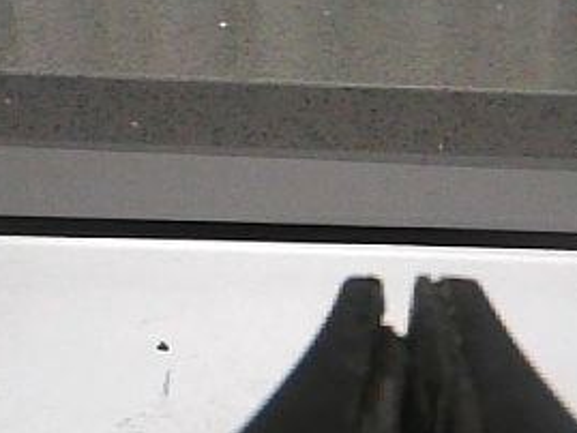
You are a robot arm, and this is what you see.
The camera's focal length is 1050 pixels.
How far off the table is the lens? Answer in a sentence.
The lens's height over the table is 26.8 cm.
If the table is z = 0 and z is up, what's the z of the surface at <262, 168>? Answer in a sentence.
Measured up from the table, the surface at <262, 168> is at 4.1 cm.
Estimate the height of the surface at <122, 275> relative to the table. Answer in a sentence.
The surface at <122, 275> is 0.0 cm above the table.
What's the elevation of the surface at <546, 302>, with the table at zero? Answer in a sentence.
Measured up from the table, the surface at <546, 302> is at 0.0 cm.
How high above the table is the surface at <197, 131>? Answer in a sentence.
Relative to the table, the height of the surface at <197, 131> is 6.3 cm.
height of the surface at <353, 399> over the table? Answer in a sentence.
Relative to the table, the height of the surface at <353, 399> is 21.5 cm.
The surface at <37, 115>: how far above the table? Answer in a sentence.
Measured up from the table, the surface at <37, 115> is at 6.9 cm.
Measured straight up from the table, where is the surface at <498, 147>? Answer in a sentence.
The surface at <498, 147> is 6.0 cm above the table.
